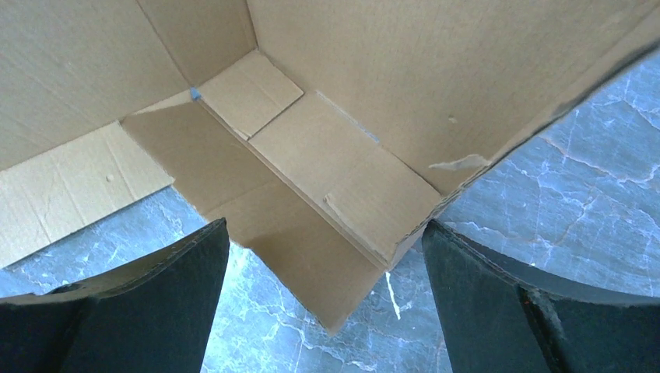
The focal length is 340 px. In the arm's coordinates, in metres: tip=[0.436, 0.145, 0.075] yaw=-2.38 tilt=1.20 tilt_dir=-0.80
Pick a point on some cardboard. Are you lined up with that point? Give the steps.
Cardboard: pixel (90, 176)
Spot straight below the gripper: (329, 244)
Offset right in the image ~ -0.165 m
Offset up in the image ~ 0.047 m
Image right, in the arm's axes = (cos(yaw), sin(yaw)) = (cos(-2.38), sin(-2.38)) = (-0.724, -0.690)
Image up, in the arm's axes = (-sin(yaw), cos(yaw)) = (0.690, -0.724)
Move = offset right * image right + offset up * image up = -0.165 * (-0.724, -0.690) + 0.047 * (0.690, -0.724) = (0.152, 0.080) m
Goal = tip + move = (0.436, 0.145) + (0.152, 0.080) = (0.588, 0.225) m
Length of the move = sqrt(0.152**2 + 0.080**2) = 0.172 m
Lined up (within 0.02 m)? 0.172 >= 0.02, so no
